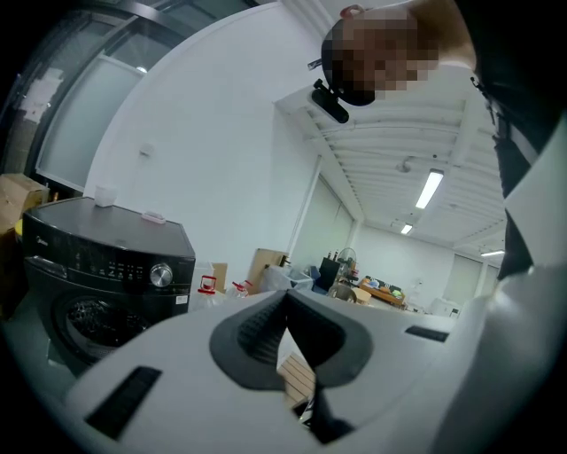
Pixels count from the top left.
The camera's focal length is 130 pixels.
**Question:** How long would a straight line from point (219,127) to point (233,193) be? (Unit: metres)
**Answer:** 0.593 metres

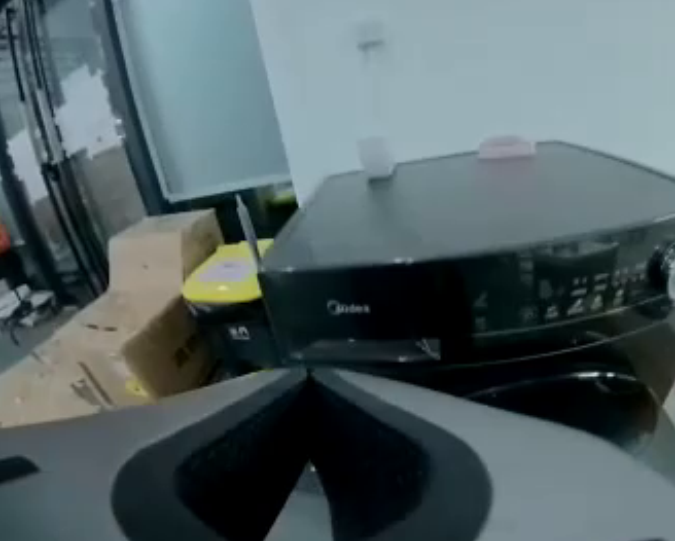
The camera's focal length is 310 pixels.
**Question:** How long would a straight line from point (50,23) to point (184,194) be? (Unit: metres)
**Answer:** 1.409 metres

